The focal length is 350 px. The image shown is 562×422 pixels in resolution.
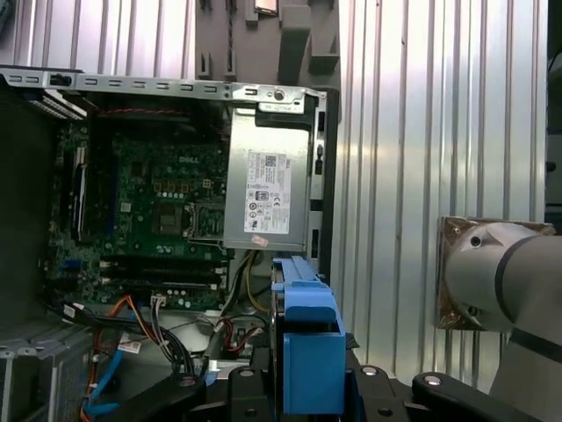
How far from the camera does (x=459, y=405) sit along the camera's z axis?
98mm

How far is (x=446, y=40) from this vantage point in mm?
517

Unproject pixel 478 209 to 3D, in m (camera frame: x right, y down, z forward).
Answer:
(0.292, -0.008, 0.507)

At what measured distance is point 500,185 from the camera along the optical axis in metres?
0.507

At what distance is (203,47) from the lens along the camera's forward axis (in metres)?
0.494

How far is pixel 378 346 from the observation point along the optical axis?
0.492 meters

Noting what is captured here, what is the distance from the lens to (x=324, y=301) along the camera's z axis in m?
0.118

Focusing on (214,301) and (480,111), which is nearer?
(214,301)

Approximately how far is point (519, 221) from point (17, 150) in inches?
25.95

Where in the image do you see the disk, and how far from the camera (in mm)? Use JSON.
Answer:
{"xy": [308, 343], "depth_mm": 114}

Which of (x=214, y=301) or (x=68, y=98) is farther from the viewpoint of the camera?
(x=214, y=301)

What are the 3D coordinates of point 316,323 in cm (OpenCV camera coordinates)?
(1.3, 3.6, 11.7)

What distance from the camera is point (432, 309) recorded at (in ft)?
1.628

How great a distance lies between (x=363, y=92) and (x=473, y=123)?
0.169 m

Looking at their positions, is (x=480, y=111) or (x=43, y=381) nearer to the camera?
(x=43, y=381)

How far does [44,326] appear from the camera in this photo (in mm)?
412

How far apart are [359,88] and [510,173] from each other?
256 mm

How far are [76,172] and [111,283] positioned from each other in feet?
0.482
